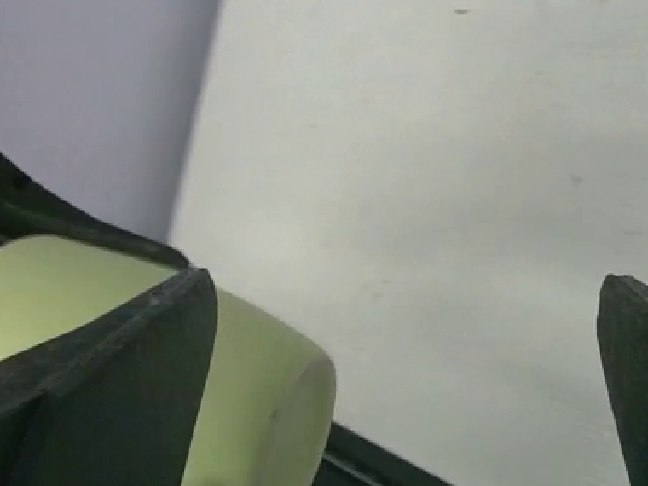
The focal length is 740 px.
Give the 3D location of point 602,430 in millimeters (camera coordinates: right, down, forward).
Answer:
(168, 113, 435)

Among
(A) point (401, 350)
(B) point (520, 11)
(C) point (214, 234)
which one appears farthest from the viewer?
(C) point (214, 234)

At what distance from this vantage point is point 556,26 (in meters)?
0.499

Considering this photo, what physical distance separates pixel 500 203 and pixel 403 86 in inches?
6.12

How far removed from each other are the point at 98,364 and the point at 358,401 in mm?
522

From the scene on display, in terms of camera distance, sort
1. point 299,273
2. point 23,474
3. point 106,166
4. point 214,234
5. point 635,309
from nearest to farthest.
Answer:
point 23,474
point 635,309
point 299,273
point 214,234
point 106,166

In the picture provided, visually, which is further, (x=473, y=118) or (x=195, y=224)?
(x=195, y=224)

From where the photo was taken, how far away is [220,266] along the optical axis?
0.803 m

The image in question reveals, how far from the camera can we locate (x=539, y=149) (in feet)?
1.632

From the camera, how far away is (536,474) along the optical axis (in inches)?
18.43

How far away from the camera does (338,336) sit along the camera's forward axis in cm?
63.8

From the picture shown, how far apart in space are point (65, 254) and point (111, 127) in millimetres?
680

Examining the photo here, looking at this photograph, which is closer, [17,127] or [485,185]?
[485,185]

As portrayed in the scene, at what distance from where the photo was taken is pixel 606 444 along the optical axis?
43.2 centimetres

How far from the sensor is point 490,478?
1.624ft

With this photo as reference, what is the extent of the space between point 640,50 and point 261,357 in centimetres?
35.7

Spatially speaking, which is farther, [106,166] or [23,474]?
[106,166]

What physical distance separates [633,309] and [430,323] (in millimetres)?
439

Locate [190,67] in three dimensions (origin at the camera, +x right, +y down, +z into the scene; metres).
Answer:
(-0.162, -0.217, 0.925)

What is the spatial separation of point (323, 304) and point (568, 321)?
25.2 cm

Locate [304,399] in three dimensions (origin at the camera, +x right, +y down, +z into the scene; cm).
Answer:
(-0.5, 4.4, 21.2)

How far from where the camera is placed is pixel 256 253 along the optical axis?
2.469ft

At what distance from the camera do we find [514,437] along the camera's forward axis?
48.4 cm
